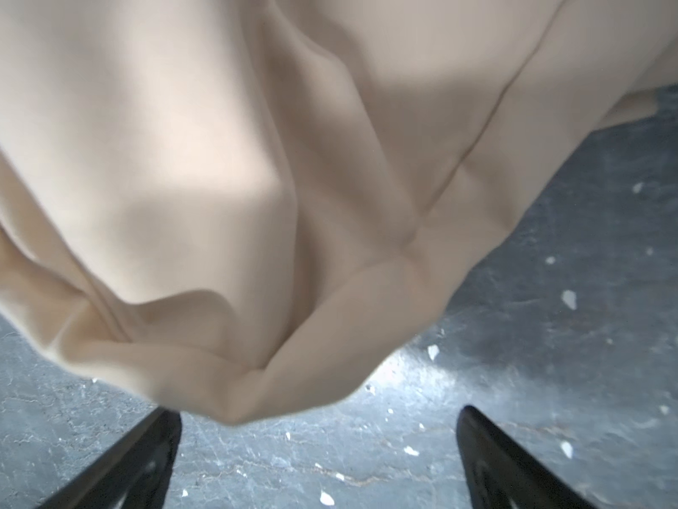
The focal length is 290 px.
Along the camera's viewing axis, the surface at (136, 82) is 78 mm out.
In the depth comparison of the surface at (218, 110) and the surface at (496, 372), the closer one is the surface at (218, 110).
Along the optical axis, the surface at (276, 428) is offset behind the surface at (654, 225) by 51 mm.
